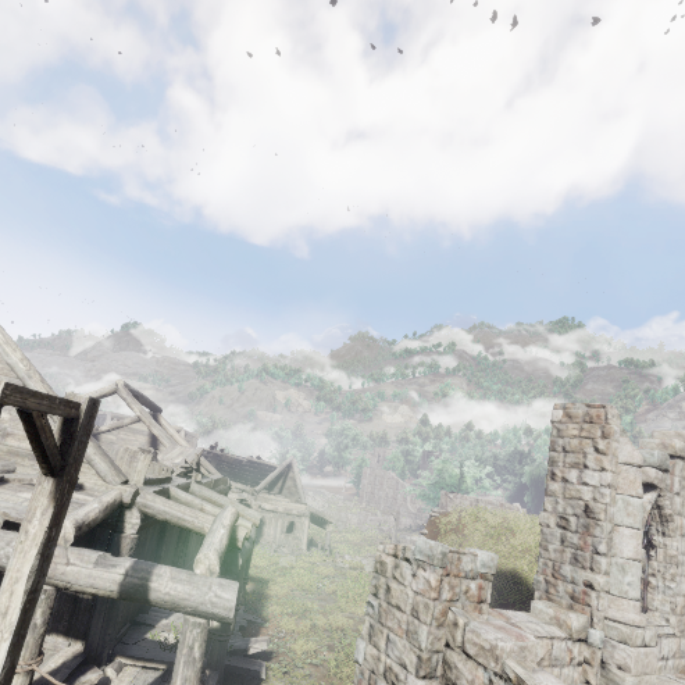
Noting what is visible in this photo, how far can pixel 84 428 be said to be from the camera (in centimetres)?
469

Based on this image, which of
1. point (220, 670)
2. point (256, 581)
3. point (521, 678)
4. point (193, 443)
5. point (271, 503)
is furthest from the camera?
point (193, 443)

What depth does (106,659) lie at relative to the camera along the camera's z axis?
7.52 metres

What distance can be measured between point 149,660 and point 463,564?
20.9ft

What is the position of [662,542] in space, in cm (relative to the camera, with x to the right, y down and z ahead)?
(795, 510, 1155)

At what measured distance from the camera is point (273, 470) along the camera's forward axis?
36327mm

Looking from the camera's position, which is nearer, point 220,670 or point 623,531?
point 220,670

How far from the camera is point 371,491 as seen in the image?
71.7 m

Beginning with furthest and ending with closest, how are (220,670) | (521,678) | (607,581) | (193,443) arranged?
(193,443)
(607,581)
(220,670)
(521,678)

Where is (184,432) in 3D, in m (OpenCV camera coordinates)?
(-11.96, 6.91, 31.98)

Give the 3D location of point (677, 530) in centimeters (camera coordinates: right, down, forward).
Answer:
(836, 480, 1164)

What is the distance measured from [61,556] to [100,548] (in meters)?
2.18

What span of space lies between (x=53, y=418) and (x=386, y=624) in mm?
7666

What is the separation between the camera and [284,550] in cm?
2906

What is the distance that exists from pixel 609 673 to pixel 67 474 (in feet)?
32.5

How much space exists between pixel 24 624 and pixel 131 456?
587cm

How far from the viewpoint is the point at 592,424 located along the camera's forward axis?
999cm

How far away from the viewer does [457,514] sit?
18.5 m

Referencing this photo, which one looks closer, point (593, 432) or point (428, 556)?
point (428, 556)

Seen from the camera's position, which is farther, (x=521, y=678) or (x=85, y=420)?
(x=521, y=678)

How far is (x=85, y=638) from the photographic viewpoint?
757 centimetres

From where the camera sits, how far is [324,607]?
44.3 ft

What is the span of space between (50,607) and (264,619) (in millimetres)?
7263
